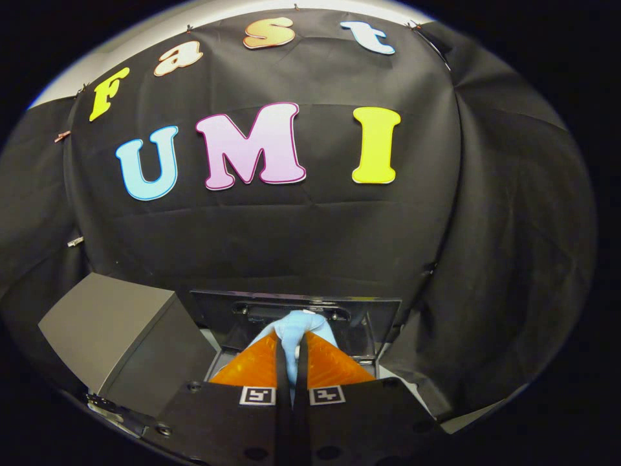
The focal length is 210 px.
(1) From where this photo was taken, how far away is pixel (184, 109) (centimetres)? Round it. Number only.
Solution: 50
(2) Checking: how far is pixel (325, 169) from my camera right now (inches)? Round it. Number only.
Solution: 25
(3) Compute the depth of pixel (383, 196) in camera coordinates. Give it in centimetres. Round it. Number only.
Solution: 69
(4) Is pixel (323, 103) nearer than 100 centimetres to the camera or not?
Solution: yes
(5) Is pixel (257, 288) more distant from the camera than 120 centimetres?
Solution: no
